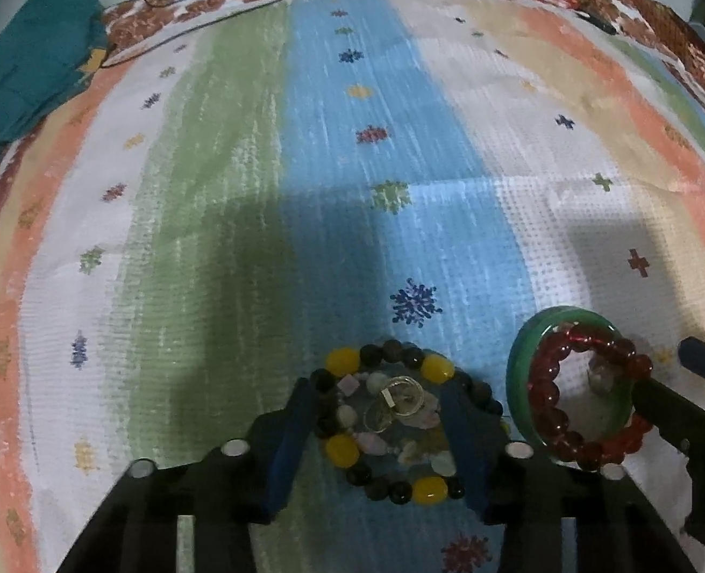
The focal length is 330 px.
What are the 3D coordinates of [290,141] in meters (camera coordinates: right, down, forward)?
(-0.040, -0.091, 0.191)

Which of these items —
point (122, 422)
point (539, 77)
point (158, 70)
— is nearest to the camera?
point (122, 422)

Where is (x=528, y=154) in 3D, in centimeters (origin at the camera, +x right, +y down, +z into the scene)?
(10.9, -8.5, 17.5)

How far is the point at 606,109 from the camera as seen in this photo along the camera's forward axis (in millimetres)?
205

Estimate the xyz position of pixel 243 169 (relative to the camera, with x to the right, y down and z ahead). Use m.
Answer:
(-0.066, -0.071, 0.184)

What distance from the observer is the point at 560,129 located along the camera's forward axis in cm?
18.6

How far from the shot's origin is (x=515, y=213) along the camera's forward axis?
0.16 metres

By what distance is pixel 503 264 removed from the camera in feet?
0.48

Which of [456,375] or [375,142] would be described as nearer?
[456,375]

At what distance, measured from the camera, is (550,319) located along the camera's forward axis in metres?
0.13

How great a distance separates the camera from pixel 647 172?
0.17m

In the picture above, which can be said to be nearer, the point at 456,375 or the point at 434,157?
the point at 456,375

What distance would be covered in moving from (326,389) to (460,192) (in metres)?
0.12

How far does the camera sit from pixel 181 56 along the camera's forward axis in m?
0.27

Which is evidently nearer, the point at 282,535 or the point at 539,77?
the point at 282,535

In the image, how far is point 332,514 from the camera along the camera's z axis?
0.11 m

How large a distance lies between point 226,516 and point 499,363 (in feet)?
0.40

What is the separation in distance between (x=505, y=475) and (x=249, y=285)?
5.19 inches

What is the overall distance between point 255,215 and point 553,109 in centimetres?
23.2

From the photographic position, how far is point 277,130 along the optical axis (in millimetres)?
197

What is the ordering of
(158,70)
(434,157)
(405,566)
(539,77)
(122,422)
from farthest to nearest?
(158,70) → (539,77) → (434,157) → (122,422) → (405,566)

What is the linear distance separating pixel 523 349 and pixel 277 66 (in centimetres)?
27.9

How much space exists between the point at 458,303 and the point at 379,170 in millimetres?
86
